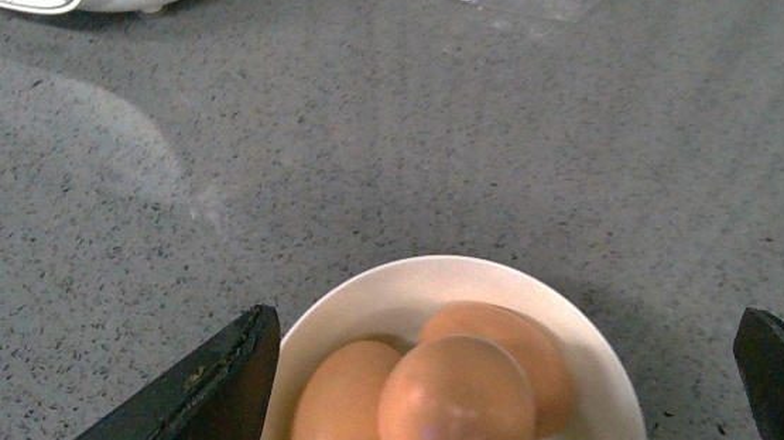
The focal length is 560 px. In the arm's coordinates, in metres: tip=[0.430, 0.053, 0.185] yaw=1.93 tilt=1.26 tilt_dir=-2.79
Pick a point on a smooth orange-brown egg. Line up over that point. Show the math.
Smooth orange-brown egg: at (456, 399)
Where the gripper would land: (474, 427)
Gap right in the picture ≈ -0.004 m
Gap up in the picture ≈ 0.006 m
Picture right, in the arm's axes = (cos(yaw), sin(yaw)) = (cos(1.93), sin(1.93)) = (-0.352, 0.936)
Picture up, in the arm's axes = (-sin(yaw), cos(yaw)) = (-0.936, -0.352)
Move = gap right × picture right + gap up × picture up = -0.004 × (-0.352, 0.936) + 0.006 × (-0.936, -0.352) = (-0.004, -0.006) m
Target = tip + move = (0.430, 0.053) + (-0.004, -0.006) = (0.426, 0.047) m
Distance to move = √((-0.004)² + (-0.006)²) = 0.007 m
Lined up to begin with (within 0.02 m)? 0.007 < 0.02, so yes
